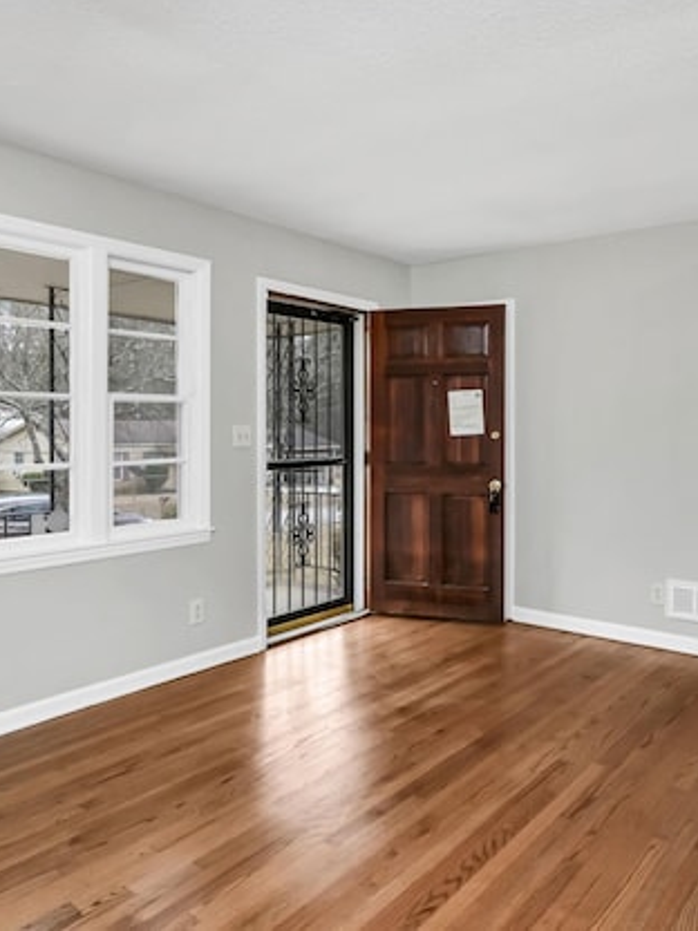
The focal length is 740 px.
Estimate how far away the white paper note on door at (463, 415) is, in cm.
508.2
